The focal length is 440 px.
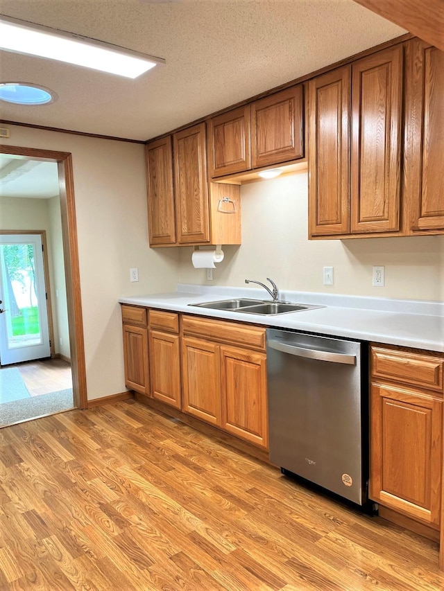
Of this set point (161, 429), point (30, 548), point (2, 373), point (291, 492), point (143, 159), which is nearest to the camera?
point (30, 548)

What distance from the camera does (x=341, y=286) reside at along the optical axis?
9.29 ft

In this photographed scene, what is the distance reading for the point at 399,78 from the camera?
207cm

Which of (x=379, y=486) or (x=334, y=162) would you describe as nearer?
(x=379, y=486)

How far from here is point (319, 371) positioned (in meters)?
2.19

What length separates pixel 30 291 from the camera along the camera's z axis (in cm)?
627

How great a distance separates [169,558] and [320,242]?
2038 mm

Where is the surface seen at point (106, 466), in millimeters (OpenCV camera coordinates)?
(-728, 1081, 2750)

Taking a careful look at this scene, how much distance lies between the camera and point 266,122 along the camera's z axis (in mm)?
2748

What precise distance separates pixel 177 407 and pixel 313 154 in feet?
6.77

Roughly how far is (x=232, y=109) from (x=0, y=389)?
3.83 metres

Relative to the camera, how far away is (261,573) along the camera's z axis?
5.89 ft

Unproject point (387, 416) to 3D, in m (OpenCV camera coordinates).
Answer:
(0.74, 0.54, 1.95)

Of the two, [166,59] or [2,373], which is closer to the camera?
[166,59]

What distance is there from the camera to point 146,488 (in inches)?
97.3

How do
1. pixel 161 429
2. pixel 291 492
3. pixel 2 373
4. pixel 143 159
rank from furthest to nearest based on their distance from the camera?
pixel 2 373 → pixel 143 159 → pixel 161 429 → pixel 291 492

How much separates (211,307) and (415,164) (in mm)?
1697

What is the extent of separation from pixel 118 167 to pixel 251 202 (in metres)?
1.30

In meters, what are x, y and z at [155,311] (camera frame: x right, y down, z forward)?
(-0.54, 0.13, 3.51)

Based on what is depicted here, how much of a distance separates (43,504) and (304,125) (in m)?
2.57

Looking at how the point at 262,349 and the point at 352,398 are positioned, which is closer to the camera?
the point at 352,398

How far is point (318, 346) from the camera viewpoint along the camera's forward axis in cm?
219

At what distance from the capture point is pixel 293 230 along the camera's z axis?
3.13 meters
